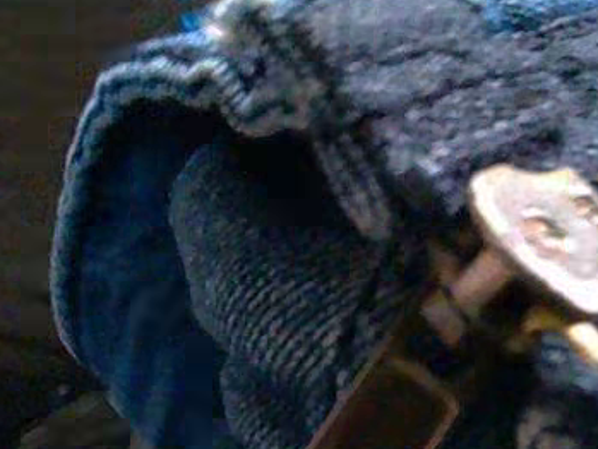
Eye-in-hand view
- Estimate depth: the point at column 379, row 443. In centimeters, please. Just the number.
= 6.7
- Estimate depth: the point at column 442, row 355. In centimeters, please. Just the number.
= 6.6
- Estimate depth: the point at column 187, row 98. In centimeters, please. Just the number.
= 7.3
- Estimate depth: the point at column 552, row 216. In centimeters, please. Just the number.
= 6.8
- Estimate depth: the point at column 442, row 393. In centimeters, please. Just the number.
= 6.6
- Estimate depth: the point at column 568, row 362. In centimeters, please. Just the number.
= 6.2
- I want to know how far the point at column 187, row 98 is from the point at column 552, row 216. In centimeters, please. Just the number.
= 3.9
